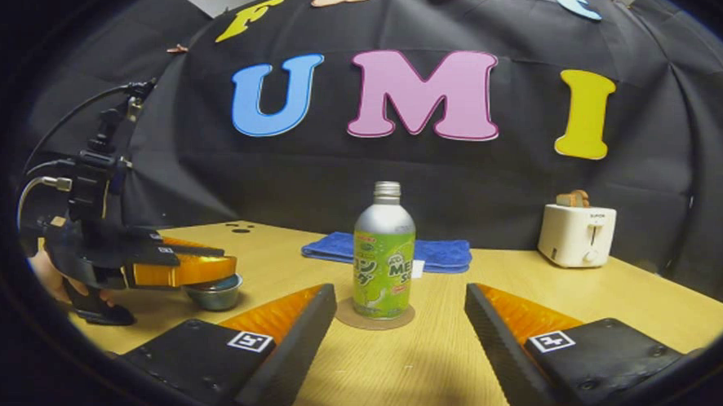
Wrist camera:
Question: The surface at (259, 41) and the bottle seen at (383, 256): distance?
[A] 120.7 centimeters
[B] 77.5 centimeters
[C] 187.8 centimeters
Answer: B

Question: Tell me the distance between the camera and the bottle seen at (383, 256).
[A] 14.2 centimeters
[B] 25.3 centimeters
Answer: B

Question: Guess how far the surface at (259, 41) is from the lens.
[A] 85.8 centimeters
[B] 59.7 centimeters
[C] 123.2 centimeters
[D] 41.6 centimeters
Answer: B

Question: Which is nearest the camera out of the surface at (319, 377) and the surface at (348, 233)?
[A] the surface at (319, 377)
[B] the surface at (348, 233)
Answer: A

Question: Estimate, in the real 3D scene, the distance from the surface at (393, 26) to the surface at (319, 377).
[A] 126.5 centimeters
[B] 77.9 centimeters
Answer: B

